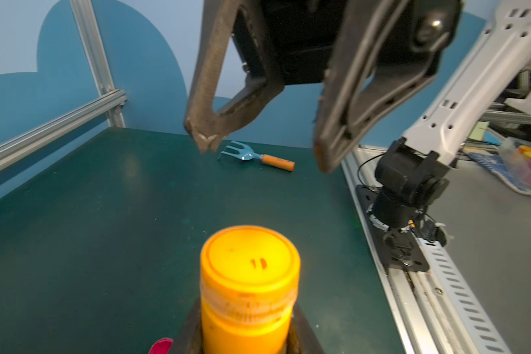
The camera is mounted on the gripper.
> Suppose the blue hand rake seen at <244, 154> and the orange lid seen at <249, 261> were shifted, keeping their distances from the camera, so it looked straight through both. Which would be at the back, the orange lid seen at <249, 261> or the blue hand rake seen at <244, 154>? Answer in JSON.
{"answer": "the blue hand rake"}
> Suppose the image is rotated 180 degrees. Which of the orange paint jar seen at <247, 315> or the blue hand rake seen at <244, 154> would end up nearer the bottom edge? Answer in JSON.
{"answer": "the blue hand rake"}
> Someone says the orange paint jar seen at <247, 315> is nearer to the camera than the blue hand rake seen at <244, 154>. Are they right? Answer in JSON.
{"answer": "yes"}
